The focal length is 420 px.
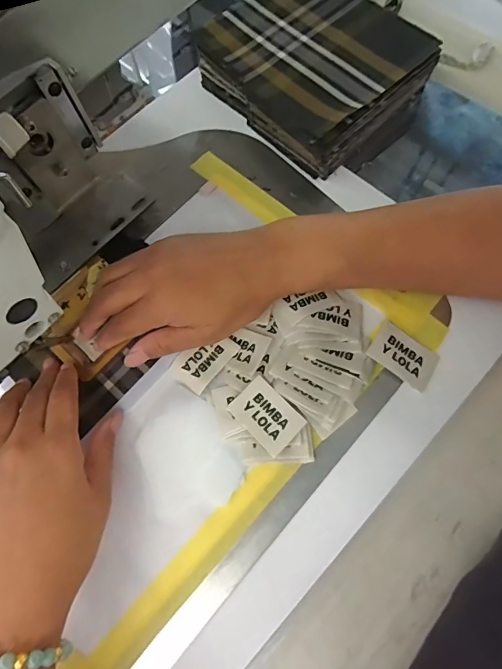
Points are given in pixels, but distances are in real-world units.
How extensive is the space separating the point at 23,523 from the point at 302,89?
1.221 ft

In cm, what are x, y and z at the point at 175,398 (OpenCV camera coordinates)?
(-5.8, 4.9, 31.8)

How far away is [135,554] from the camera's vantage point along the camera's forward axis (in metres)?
0.28

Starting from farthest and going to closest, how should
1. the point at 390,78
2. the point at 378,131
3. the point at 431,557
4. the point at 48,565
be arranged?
the point at 378,131
the point at 390,78
the point at 431,557
the point at 48,565

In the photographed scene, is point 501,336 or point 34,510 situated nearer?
point 34,510

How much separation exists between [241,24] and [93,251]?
0.831 ft

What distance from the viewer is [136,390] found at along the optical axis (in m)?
0.32

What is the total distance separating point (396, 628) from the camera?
0.28 m

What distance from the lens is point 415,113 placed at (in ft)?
1.29

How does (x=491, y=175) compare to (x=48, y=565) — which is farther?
(x=491, y=175)

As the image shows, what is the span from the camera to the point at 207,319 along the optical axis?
0.29 m

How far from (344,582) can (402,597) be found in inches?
1.54

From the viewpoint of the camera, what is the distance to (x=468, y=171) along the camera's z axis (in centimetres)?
36.6

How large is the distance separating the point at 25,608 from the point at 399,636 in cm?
23.0

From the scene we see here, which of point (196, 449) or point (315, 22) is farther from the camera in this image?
point (315, 22)

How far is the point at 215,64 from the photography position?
37.8 cm

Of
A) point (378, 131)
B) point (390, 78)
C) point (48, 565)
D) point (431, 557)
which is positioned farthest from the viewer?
point (378, 131)

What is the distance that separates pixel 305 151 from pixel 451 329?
0.19 m

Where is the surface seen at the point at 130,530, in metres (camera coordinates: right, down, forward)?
(-0.083, 0.134, 0.289)

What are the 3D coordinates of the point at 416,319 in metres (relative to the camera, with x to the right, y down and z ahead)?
(0.128, -0.012, 0.323)

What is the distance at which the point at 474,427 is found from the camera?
313mm

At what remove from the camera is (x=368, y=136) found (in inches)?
14.88

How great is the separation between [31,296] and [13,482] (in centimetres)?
10.5
